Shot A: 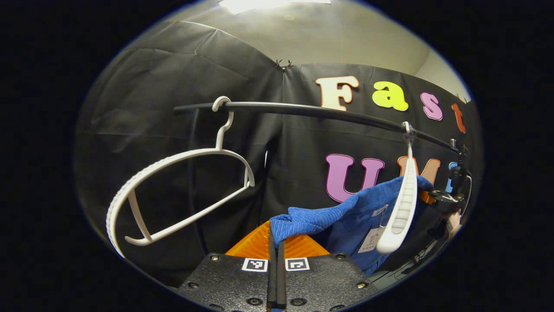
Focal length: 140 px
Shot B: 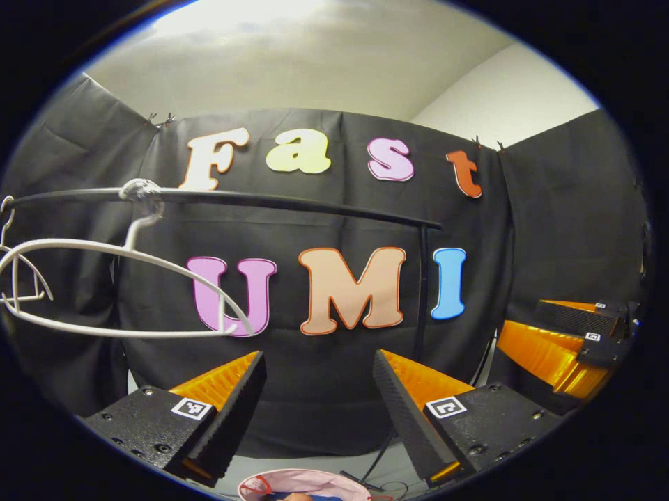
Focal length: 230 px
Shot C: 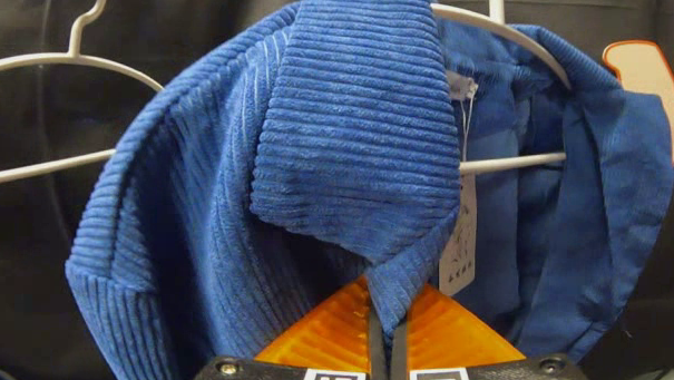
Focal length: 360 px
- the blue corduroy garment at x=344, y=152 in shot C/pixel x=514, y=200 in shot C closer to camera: blue corduroy garment at x=344, y=152 in shot C
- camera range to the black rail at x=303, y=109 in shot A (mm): 183
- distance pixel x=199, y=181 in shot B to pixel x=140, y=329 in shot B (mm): 662
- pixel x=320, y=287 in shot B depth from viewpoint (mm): 625
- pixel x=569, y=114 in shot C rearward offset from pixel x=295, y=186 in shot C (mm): 126
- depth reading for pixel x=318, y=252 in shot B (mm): 640
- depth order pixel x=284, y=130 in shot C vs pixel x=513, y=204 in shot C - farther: pixel x=513, y=204 in shot C
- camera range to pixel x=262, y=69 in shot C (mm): 107
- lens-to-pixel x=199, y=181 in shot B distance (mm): 659
